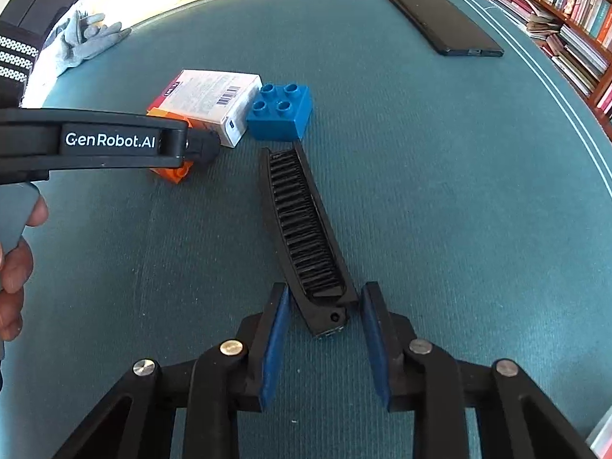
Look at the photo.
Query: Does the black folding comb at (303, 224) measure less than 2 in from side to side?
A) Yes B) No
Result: A)
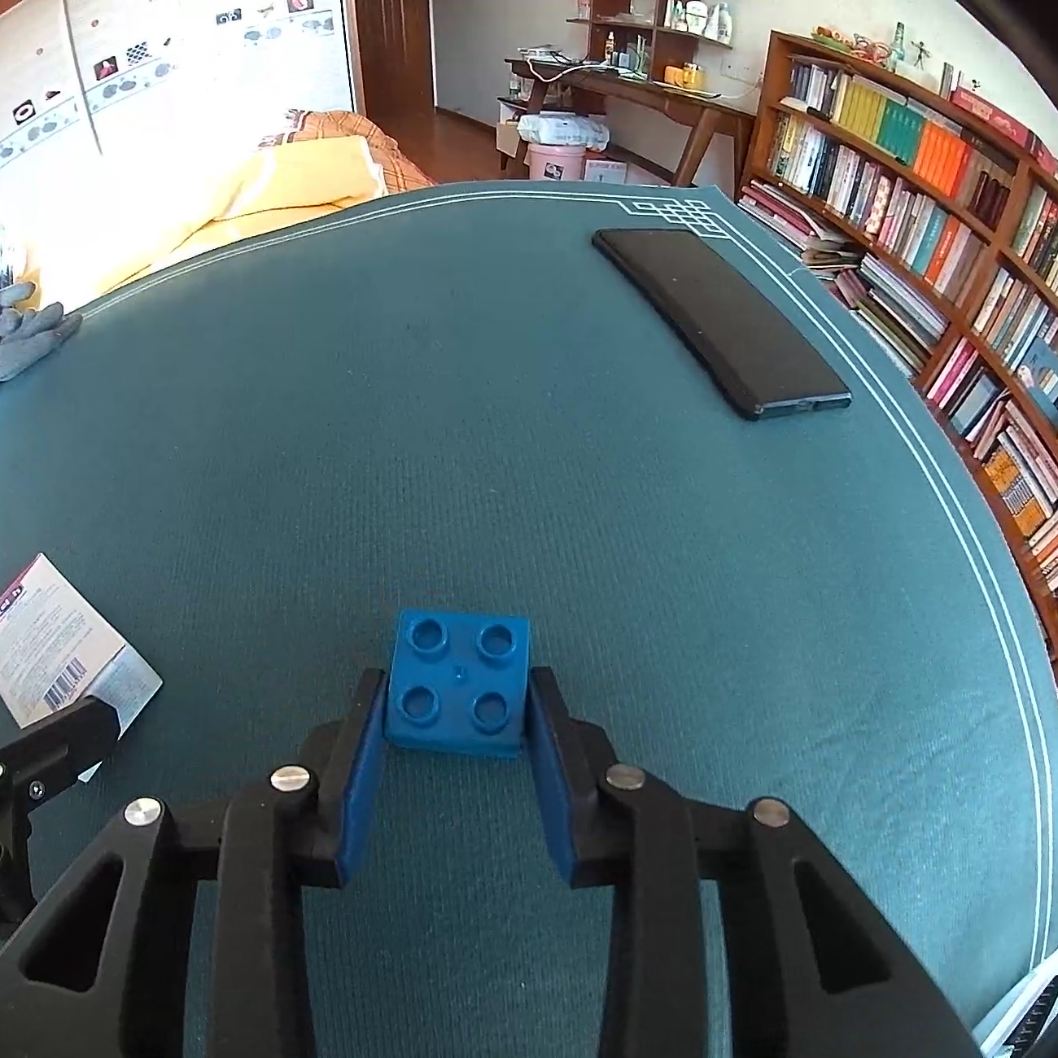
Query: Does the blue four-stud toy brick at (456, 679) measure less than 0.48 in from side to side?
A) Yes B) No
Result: B)
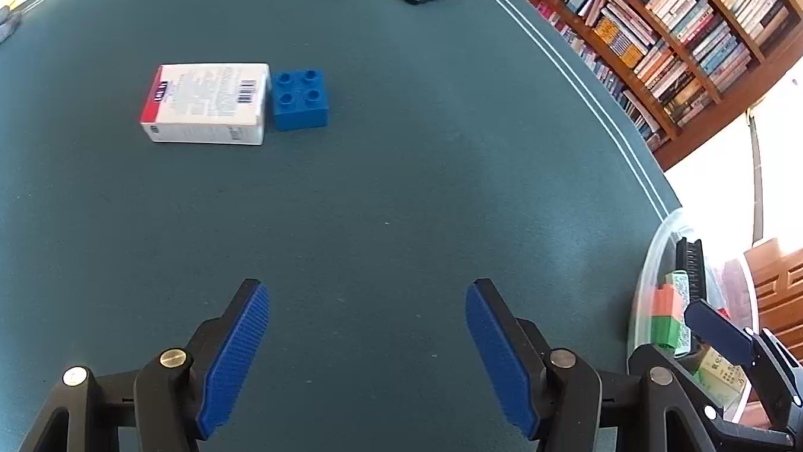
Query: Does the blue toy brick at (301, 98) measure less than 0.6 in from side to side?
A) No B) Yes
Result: A)
